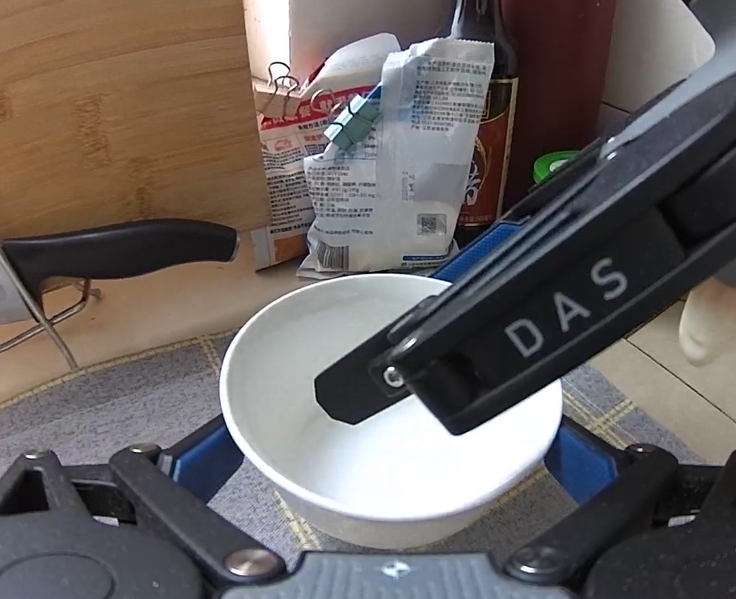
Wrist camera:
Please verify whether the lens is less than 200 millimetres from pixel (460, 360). Yep
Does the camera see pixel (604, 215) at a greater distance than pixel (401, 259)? Nope
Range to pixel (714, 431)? 212 millimetres
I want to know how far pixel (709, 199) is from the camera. 58 millimetres
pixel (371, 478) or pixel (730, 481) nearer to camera Pixel (730, 481)
